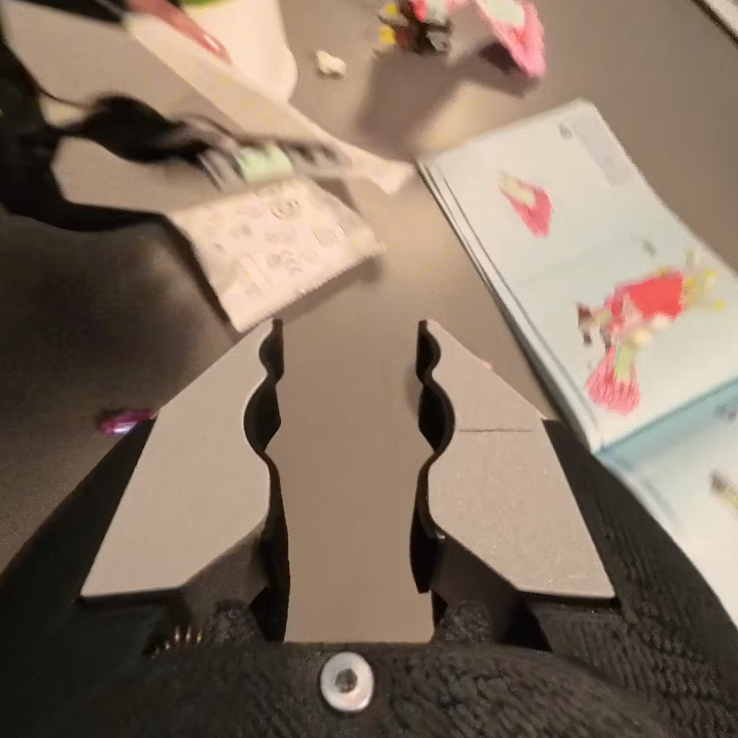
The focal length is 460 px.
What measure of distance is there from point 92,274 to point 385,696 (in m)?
0.26

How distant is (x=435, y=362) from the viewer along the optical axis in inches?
4.49

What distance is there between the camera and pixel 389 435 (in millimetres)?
236

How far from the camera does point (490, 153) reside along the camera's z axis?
0.29m

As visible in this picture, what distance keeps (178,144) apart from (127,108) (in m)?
0.02

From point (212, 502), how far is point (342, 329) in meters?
0.18

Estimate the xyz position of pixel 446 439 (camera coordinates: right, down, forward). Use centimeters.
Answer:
(1.5, 1.4, 9.2)

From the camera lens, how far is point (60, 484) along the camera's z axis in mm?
215

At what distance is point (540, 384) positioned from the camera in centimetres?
25.1

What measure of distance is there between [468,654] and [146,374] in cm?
22.2

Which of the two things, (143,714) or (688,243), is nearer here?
(143,714)

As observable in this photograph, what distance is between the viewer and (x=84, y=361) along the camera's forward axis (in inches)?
9.12

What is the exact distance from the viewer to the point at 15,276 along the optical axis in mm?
240

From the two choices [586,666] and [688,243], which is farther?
[688,243]

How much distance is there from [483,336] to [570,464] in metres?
0.18

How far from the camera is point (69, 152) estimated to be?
160 millimetres

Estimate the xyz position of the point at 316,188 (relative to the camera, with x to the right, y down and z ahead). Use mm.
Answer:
(-31, -104, 262)

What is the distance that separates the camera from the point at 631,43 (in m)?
0.32

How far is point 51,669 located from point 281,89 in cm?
30.8

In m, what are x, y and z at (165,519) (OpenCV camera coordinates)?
(-0.033, 0.024, 0.072)
